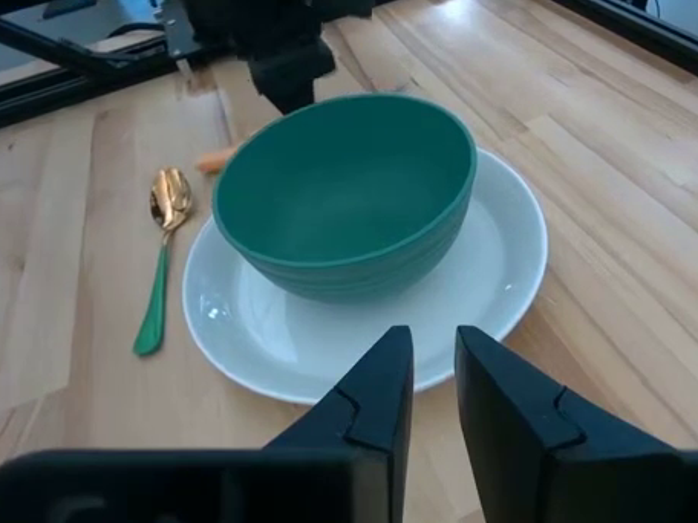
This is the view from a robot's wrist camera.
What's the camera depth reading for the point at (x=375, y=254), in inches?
9 inches
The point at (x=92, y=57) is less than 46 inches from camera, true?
Yes
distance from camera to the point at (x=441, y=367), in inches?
10 inches
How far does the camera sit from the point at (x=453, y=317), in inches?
11 inches
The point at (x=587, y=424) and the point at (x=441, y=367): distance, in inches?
8 inches
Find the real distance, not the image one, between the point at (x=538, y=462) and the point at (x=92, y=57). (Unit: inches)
26 inches
